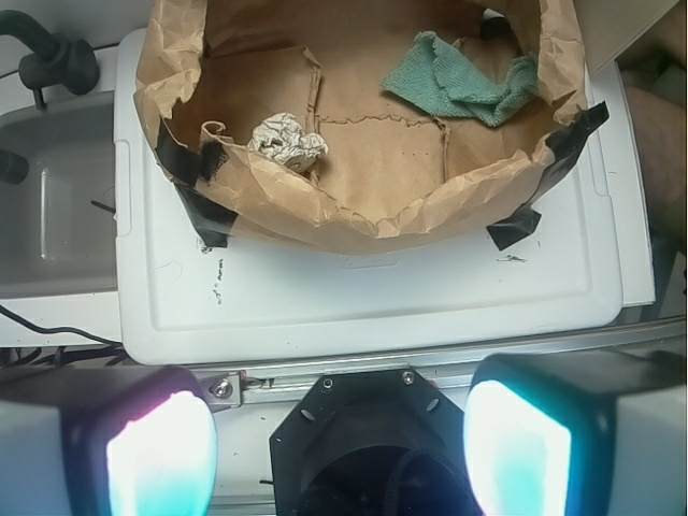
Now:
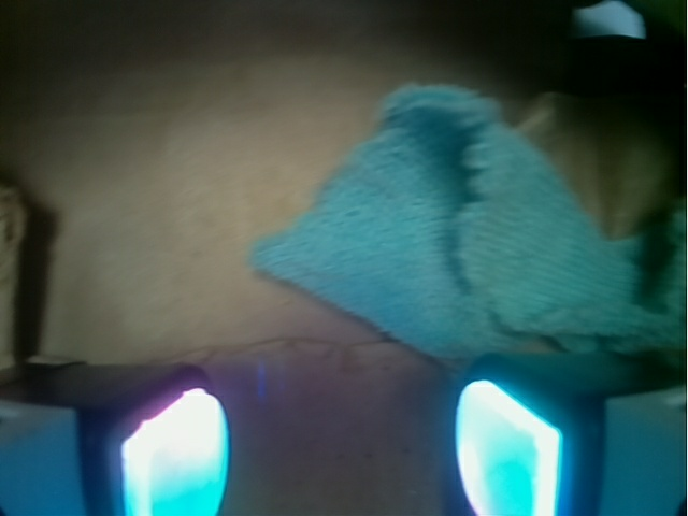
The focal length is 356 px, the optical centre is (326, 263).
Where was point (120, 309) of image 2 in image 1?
[341, 102]
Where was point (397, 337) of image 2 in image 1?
[421, 108]
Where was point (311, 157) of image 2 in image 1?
[396, 62]
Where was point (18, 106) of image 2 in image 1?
[314, 47]
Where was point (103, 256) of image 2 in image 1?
[337, 87]
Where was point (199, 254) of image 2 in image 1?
[363, 88]
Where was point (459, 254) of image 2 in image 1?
[435, 76]
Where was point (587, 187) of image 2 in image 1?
[487, 68]
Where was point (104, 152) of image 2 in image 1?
[338, 60]
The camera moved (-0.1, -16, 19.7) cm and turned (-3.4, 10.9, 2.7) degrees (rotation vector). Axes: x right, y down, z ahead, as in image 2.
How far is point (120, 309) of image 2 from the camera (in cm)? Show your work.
Same point in image 1: (341, 102)
Lens distortion: small
Corrected for the turn = (341, 102) rotated by (3.4, -10.9, -2.7) degrees = (264, 75)
Parallax in y = 75 - 309 = -234 px
Pixels from centre = 75 - 263 = -188 px
Depth = (focal length * move down - pixels from centre * move ahead) / parallax = (356 * (-16) - (-188) * 19.7) / (-234) = (-5696 - (-3703.6)) / (-234) = -1992.4 / (-234) = 8.5 cm
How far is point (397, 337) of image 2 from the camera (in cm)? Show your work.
Same point in image 1: (421, 108)
Lens distortion: small
Corrected for the turn = (421, 108) rotated by (3.4, -10.9, -2.7) degrees = (345, 85)
Parallax in y = 85 - 337 = -252 px
Pixels from centre = 85 - 263 = -178 px
Depth = (focal length * move down - pixels from centre * move ahead) / parallax = (356 * (-16) - (-178) * 19.7) / (-252) = (-5696 - (-3506.6)) / (-252) = -2189.4 / (-252) = 8.7 cm
